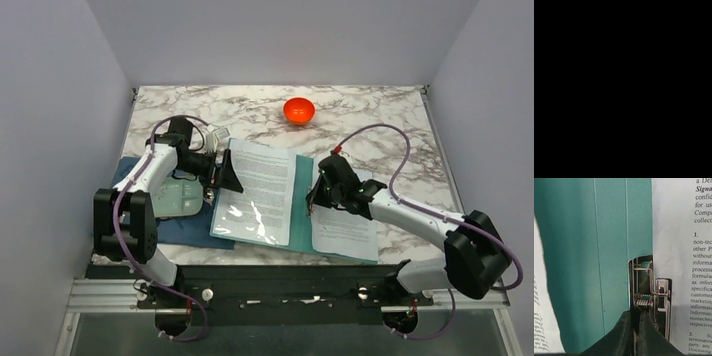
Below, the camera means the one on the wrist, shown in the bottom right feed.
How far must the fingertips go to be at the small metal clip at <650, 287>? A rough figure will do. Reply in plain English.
The separation between the fingertips and the small metal clip at <650, 287> measures 2 centimetres.
